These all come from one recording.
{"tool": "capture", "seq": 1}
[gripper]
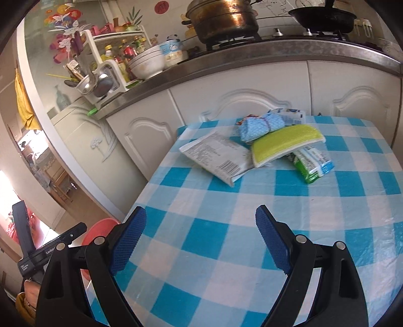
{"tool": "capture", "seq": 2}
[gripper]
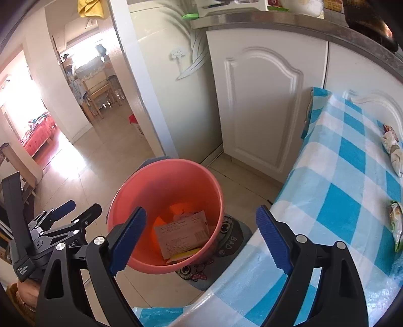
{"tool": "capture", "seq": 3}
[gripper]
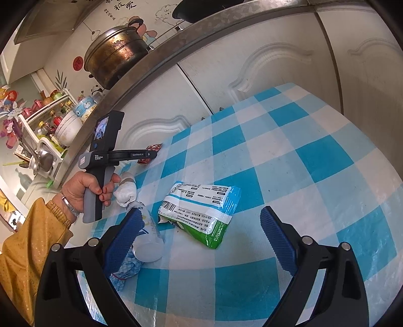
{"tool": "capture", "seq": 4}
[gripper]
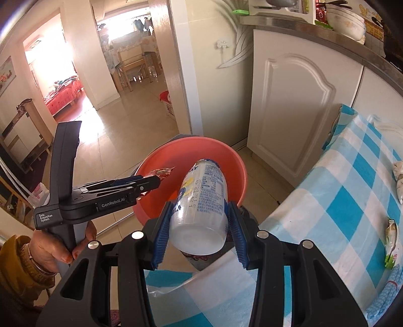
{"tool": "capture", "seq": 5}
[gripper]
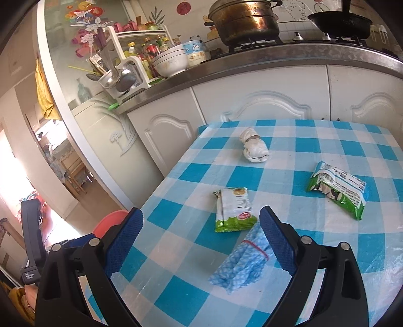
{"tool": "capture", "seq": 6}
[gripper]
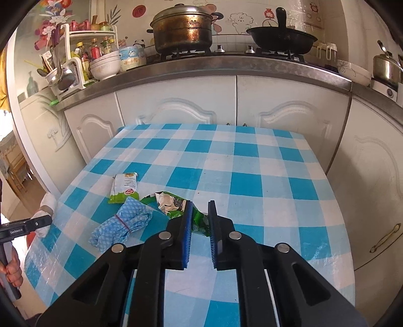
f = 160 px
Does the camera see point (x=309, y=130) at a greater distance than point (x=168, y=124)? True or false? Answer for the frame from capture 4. False
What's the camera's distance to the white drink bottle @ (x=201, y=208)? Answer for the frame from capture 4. The white drink bottle @ (x=201, y=208) sits 9.4 cm from the camera.
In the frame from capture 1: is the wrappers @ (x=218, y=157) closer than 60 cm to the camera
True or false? True
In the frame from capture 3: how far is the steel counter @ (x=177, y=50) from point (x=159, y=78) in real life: In the real scene, point (x=159, y=78) and the steel counter @ (x=177, y=50) are separated by 8.2 cm, point to point.
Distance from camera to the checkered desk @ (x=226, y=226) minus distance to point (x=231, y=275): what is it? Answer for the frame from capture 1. Relative to the camera, the checkered desk @ (x=226, y=226) is deeper than point (x=231, y=275) by 5.4 cm.
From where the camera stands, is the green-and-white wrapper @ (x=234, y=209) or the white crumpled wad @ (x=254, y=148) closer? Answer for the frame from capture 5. Comparing how far the green-and-white wrapper @ (x=234, y=209) and the white crumpled wad @ (x=254, y=148) are from the camera, the nearer is the green-and-white wrapper.
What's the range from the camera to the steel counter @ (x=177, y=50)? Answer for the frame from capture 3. The camera sees the steel counter @ (x=177, y=50) at a depth of 25.2 cm.
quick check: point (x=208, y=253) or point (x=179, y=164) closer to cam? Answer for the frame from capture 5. Of point (x=208, y=253) and point (x=179, y=164), the one in front from the camera's view is point (x=208, y=253).
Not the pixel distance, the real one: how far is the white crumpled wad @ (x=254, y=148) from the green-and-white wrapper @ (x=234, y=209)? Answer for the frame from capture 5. The segment joining the white crumpled wad @ (x=254, y=148) and the green-and-white wrapper @ (x=234, y=209) has a length of 12.6 cm.
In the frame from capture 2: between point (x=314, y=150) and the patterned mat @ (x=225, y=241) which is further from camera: Given point (x=314, y=150) and the patterned mat @ (x=225, y=241), the farther one from the lens is the patterned mat @ (x=225, y=241).
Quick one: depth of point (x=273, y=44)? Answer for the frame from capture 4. The photo places point (x=273, y=44) at a depth of 36.5 cm.
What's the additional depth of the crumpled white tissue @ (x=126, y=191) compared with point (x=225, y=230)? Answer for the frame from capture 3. The crumpled white tissue @ (x=126, y=191) sits deeper in the scene than point (x=225, y=230), by 12.6 cm.
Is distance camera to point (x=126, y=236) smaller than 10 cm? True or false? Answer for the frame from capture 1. True
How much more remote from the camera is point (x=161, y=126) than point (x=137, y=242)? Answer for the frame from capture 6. Subtracting the depth of point (x=137, y=242) from that of point (x=161, y=126) gives 29.9 cm.
